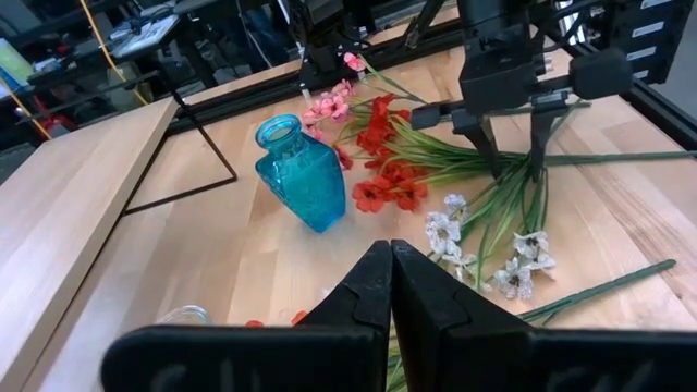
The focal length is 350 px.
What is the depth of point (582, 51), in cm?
49.6
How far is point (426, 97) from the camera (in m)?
0.537
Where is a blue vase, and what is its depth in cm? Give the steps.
Position in the image: (298, 169)
Edges: (276, 196), (326, 146)
Apparent size = sqrt((326 - 276)**2 + (196 - 146)**2) = 71 px
True size ~ 7.2 cm
Distance = focal length * true size / apparent size = 350 * 7.2 / 71 = 35.5 cm
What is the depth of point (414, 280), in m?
0.079
